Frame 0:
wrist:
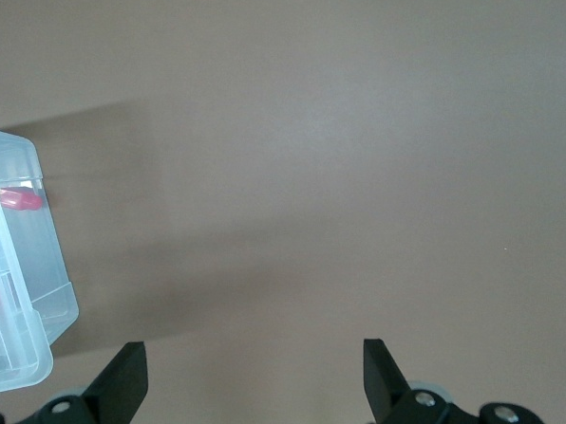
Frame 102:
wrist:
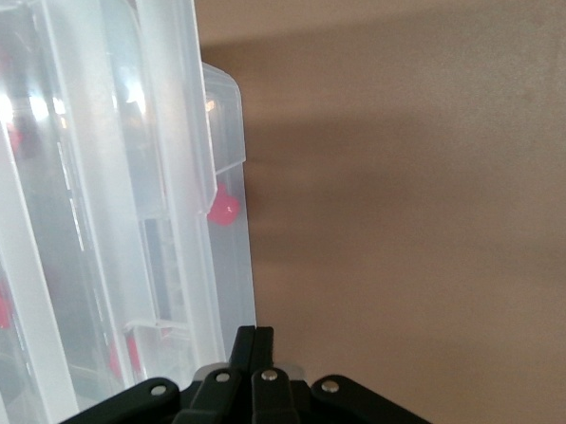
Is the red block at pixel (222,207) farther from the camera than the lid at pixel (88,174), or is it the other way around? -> The red block.
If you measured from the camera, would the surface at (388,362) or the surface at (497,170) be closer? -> The surface at (497,170).
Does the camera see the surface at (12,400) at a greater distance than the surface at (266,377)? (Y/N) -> Y.
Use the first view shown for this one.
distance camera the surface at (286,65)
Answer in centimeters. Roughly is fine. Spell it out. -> Sixty-one centimetres.
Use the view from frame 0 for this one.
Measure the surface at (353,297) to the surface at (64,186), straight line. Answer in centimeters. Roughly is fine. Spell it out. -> Fifty-five centimetres.
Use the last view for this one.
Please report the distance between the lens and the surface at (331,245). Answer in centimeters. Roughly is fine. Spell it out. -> Thirty-one centimetres.
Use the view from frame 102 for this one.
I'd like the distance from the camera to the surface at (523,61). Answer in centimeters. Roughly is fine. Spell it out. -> Twenty-four centimetres.
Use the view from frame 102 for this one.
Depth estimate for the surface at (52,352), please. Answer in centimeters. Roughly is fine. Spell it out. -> Twenty-three centimetres.
